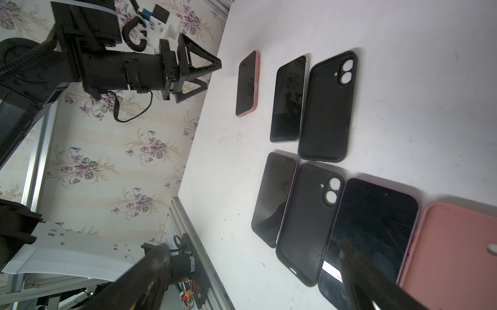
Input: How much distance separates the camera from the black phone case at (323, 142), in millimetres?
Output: Roughly 260 mm.
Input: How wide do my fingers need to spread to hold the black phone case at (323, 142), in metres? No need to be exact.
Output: 0.07 m
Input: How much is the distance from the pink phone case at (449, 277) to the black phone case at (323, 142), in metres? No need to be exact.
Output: My estimate is 0.17 m.
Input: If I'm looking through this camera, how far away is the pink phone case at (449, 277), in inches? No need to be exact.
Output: That's 6 in.
